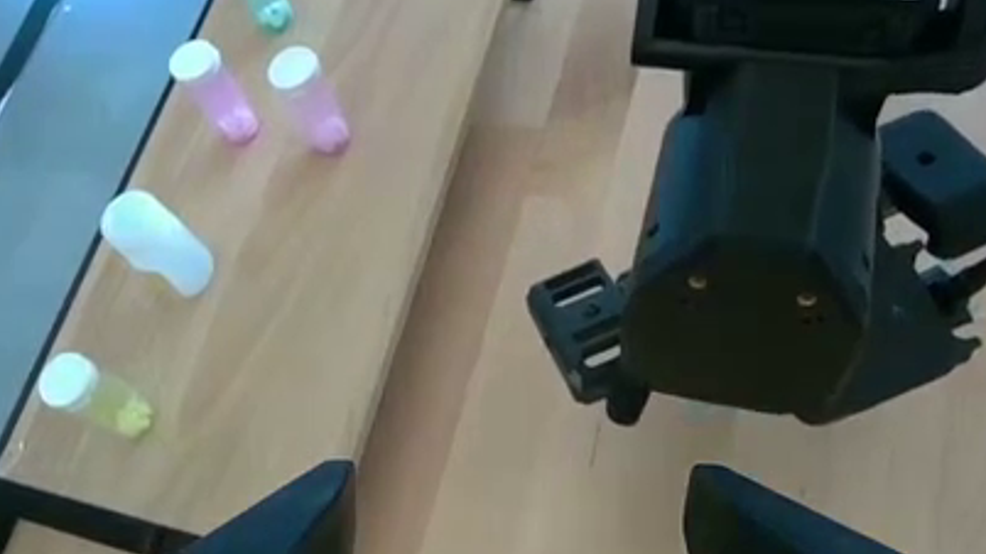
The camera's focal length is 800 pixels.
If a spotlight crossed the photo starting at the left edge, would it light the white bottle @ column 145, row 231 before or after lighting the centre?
Before
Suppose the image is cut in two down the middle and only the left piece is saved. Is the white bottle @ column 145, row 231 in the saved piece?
Yes
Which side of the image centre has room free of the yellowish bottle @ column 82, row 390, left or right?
Right
